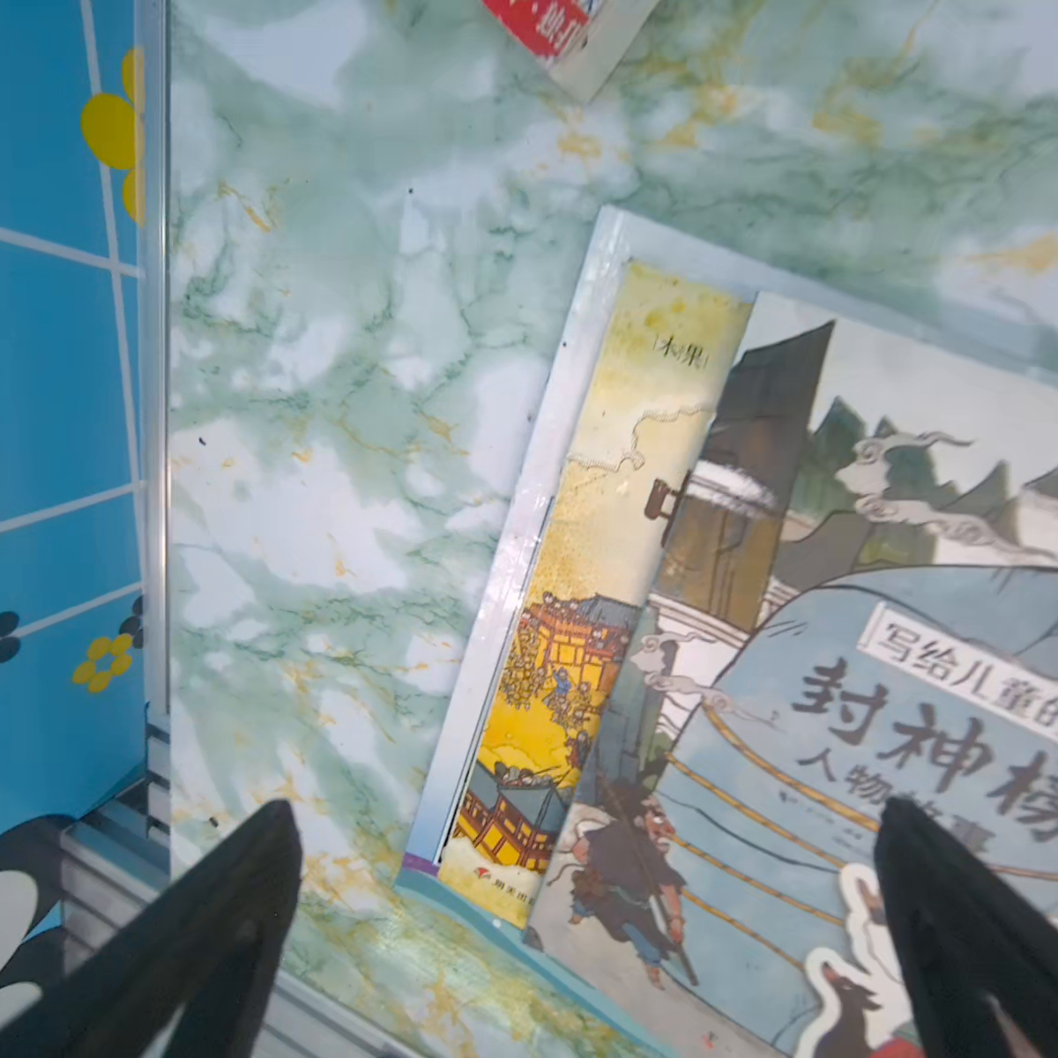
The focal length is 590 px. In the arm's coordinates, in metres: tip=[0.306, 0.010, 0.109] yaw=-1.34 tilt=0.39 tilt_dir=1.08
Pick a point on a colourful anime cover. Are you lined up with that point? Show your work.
Colourful anime cover: at (1001, 604)
Where the gripper would land: (664, 603)
Gap right in the picture ~ 0.087 m
Gap up in the picture ~ 0.011 m
Picture right, in the arm's axes = (cos(yaw), sin(yaw)) = (cos(-1.34), sin(-1.34)) = (0.229, -0.973)
Picture up, in the arm's axes = (-sin(yaw), cos(yaw)) = (0.973, 0.229)
Move = gap right * picture right + gap up * picture up = 0.087 * (0.229, -0.973) + 0.011 * (0.973, 0.229) = (0.031, -0.082) m
New position = tip + move = (0.306, 0.010) + (0.031, -0.082) = (0.337, -0.072) m
Distance to move = sqrt(0.031**2 + (-0.082)**2) = 0.088 m
Lined up (within 0.02 m)? 0.088 >= 0.02, so no
